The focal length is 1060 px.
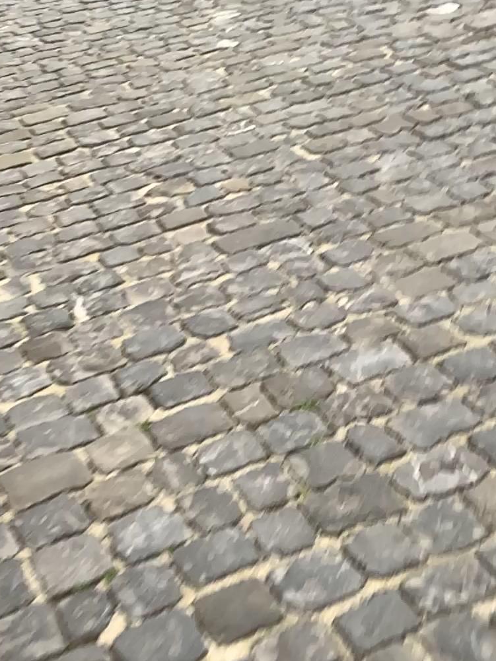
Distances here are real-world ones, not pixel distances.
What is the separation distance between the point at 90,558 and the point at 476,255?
1.38 metres

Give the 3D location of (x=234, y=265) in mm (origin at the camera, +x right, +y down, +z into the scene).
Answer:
(-38, -177, 2885)

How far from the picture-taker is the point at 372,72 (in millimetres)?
4252

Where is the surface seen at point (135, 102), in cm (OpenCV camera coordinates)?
(-46, -93, 427)

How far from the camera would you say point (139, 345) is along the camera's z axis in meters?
2.58

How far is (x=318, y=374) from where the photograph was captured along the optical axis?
240 cm

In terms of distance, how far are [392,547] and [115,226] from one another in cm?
160

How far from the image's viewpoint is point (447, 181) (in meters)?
3.24

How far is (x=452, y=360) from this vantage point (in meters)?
2.41

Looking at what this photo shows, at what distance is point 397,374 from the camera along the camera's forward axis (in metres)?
2.38

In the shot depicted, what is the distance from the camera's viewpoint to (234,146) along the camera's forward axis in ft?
12.1

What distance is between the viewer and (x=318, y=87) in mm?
4171

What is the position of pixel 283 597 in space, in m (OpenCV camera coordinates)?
(0.06, 0.46, 1.84)

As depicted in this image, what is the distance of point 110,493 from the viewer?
211 cm
